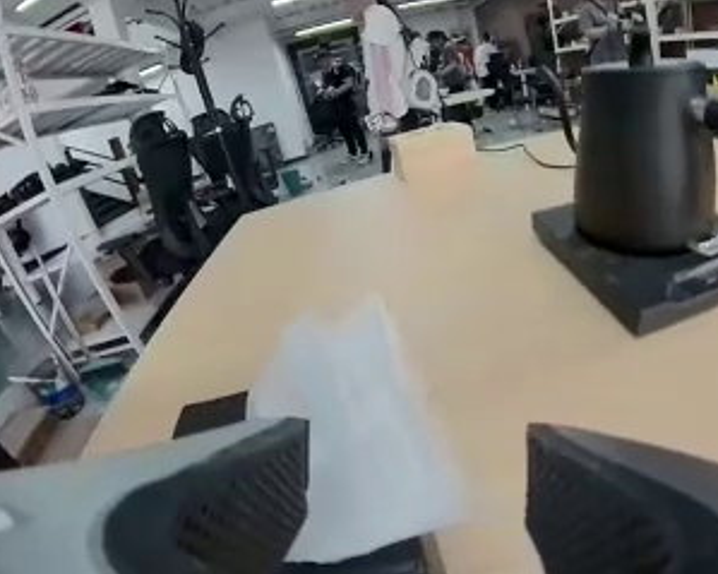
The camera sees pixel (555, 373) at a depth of 215 mm.
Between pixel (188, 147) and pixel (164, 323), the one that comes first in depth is pixel (164, 323).
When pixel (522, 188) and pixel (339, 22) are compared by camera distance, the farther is pixel (339, 22).
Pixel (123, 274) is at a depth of 1867 mm.
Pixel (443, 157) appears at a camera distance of 699 mm.
